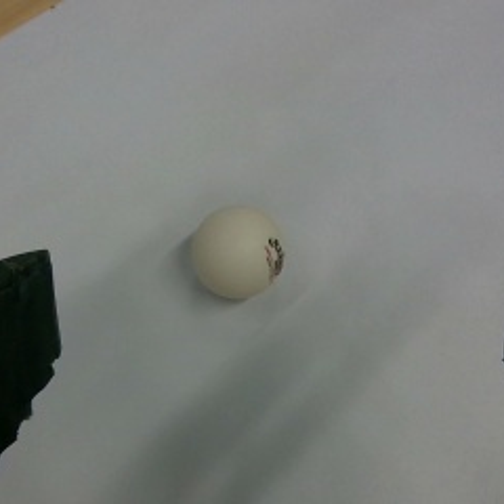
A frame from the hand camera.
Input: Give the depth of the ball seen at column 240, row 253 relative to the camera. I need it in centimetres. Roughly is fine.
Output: 18 cm
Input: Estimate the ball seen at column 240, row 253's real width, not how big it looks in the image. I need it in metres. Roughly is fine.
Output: 0.04 m
